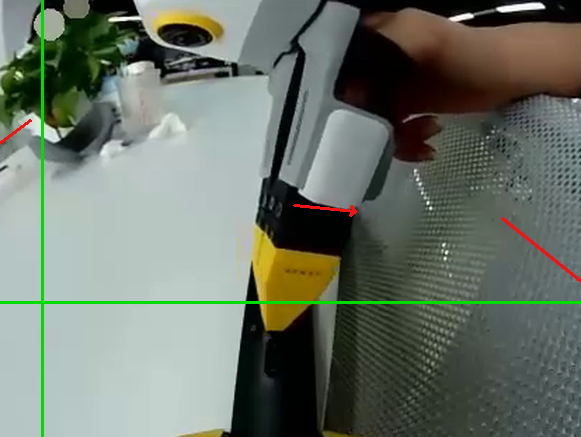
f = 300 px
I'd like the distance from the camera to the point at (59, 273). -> Roughly 193mm from the viewpoint.
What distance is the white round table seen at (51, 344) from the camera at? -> 135mm from the camera.
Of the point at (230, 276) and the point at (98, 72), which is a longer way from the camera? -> My answer is the point at (98, 72).
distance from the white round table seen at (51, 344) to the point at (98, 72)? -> Just about 514mm.
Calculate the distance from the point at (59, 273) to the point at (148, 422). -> Around 165mm.
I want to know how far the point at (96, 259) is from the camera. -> It's about 207mm away.
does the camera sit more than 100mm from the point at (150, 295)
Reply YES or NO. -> YES.
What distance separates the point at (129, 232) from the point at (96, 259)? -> Around 40mm, point to point.
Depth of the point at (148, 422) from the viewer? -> Approximately 104mm.
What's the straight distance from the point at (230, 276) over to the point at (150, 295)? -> Looks like 56mm.
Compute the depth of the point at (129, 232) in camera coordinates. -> 236mm from the camera.
